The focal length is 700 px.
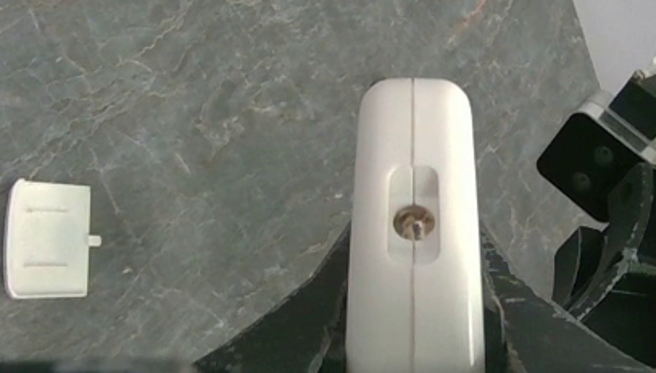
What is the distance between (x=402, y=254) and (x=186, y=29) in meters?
0.320

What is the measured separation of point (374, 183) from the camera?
0.093 meters

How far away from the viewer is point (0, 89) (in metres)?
0.316

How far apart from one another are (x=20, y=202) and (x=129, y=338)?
0.077 meters

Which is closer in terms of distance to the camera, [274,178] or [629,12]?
[274,178]

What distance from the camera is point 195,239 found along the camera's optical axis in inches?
14.44

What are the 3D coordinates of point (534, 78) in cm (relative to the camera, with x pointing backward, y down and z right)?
(-62.9, -10.2, 19.4)

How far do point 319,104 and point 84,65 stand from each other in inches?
5.76

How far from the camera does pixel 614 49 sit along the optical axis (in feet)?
2.446

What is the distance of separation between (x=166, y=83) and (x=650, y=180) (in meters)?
0.247

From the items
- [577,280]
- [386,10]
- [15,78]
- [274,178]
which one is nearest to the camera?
[577,280]

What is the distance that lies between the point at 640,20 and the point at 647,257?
2.044ft

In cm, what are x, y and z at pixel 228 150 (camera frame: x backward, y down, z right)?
(-38.8, -2.0, -5.3)

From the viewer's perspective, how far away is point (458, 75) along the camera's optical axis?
0.546m

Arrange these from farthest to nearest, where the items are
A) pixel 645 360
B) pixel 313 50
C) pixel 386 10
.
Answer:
pixel 386 10, pixel 313 50, pixel 645 360

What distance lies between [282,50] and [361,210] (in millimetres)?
346

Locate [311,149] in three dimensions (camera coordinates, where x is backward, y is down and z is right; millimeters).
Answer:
(-428, -23, -8)

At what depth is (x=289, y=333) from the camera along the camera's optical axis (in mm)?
91

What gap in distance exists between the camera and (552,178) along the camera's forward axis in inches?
11.31

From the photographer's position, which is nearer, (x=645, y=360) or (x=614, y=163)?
(x=645, y=360)

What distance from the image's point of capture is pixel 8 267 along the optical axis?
0.305 metres

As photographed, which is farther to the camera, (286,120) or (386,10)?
(386,10)

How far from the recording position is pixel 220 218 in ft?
1.238
